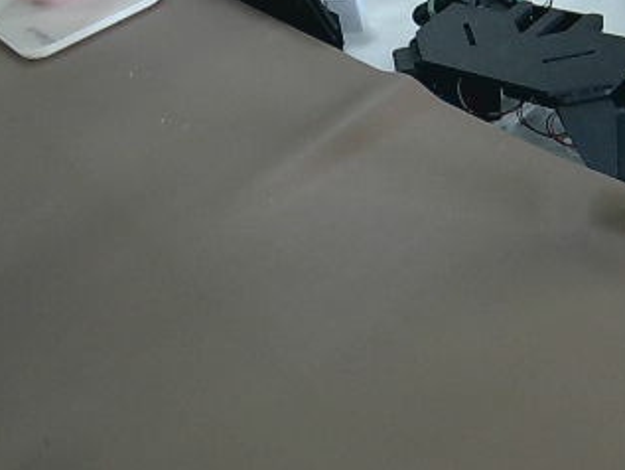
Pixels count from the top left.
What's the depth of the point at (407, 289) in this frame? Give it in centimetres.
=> 72.6
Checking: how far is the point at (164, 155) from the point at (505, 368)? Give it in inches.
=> 18.2
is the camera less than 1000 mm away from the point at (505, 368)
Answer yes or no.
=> yes
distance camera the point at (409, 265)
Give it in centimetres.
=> 74.7
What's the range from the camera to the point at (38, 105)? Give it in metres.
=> 1.100
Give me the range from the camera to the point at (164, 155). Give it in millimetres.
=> 958
